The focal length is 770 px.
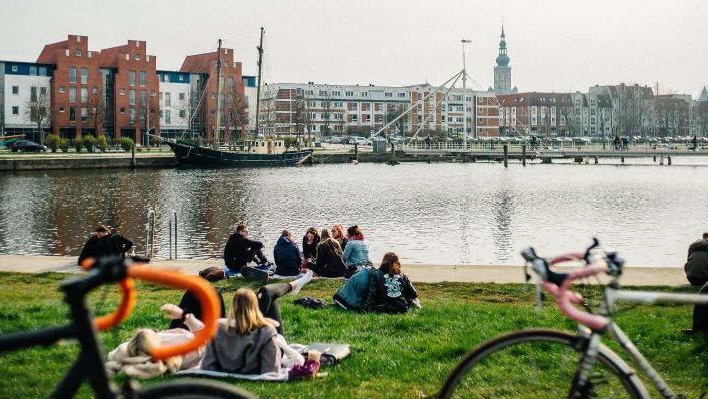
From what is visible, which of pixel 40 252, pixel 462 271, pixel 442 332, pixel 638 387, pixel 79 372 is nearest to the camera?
pixel 79 372

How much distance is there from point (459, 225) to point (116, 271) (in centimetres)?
3391

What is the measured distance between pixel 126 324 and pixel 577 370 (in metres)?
7.23

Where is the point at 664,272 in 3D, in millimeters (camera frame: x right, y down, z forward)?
(6603, 1544, 16335)

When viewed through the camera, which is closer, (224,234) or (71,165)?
(224,234)

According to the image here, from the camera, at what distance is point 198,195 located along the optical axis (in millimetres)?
51628

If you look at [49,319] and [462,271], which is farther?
[462,271]

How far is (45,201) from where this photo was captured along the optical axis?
45.5m

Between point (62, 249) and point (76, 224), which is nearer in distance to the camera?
point (62, 249)

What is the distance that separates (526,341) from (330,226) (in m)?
32.7

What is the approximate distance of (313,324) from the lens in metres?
9.91

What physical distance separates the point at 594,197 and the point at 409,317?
4260 centimetres

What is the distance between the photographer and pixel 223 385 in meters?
2.49

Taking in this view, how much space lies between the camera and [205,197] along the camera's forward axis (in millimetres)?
50377

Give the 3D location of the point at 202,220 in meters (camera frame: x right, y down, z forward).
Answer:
(-7.40, 1.01, 37.66)

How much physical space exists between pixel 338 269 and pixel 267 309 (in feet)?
25.0

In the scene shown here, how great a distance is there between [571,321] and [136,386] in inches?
309

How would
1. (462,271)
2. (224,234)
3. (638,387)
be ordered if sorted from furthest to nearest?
(224,234), (462,271), (638,387)

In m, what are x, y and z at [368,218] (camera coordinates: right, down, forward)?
(0.70, 0.93, 38.60)

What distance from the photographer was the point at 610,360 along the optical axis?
3.30 meters

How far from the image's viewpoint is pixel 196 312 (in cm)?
882

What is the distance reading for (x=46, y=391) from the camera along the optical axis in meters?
6.11

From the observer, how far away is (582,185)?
6134cm
